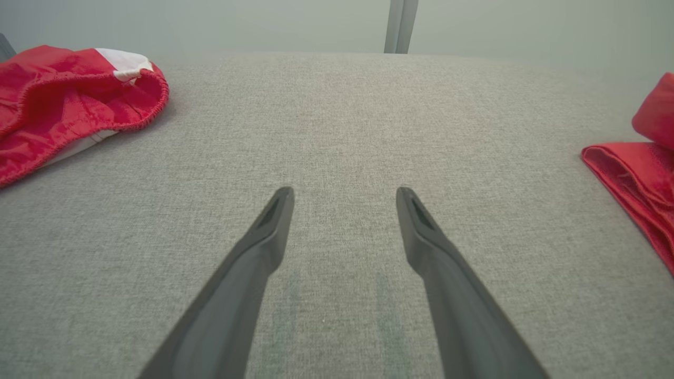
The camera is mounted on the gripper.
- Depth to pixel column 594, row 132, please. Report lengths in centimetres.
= 23.5
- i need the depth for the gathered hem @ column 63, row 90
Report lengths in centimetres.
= 19.6
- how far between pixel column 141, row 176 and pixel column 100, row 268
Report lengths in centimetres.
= 7.0
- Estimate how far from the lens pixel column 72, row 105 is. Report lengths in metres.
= 0.200
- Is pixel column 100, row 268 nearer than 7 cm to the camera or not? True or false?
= false
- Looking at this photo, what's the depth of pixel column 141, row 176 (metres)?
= 0.183
